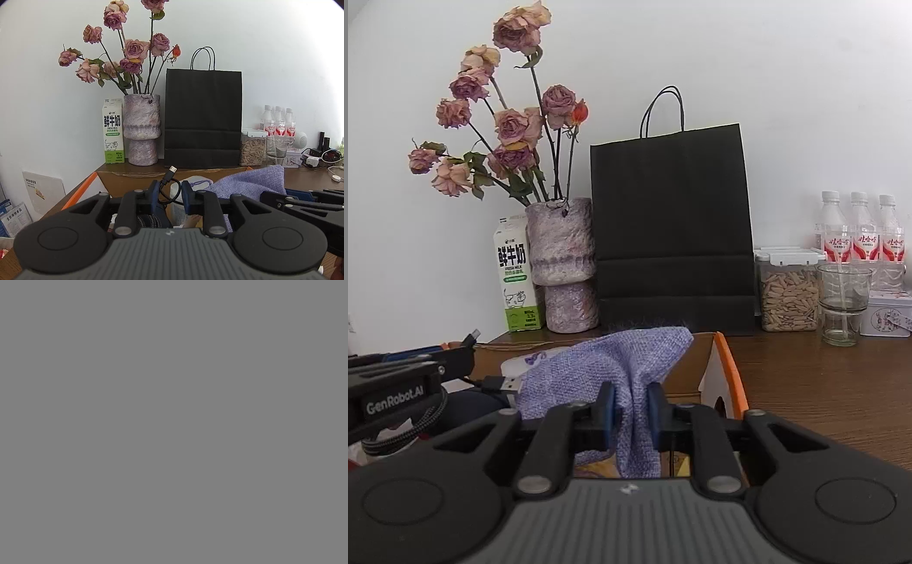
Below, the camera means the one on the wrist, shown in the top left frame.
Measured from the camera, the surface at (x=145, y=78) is 508 mm away.
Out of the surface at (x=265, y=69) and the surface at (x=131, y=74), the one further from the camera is the surface at (x=265, y=69).
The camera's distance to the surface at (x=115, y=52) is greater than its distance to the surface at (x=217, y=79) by 89 mm.
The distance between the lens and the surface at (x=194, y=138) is 521 mm.
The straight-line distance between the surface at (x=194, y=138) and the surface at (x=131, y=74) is 285 mm.
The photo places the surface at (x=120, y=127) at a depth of 550 mm.
